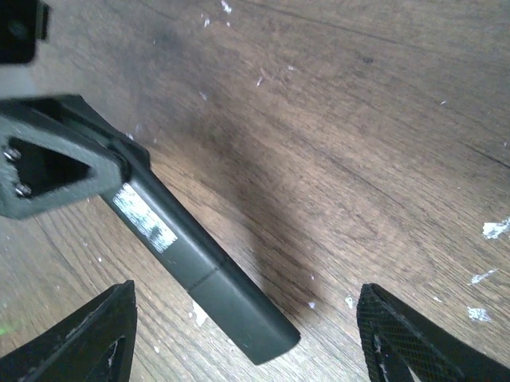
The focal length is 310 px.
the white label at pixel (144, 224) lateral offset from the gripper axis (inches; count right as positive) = -2.5
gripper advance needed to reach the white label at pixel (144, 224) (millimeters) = 78
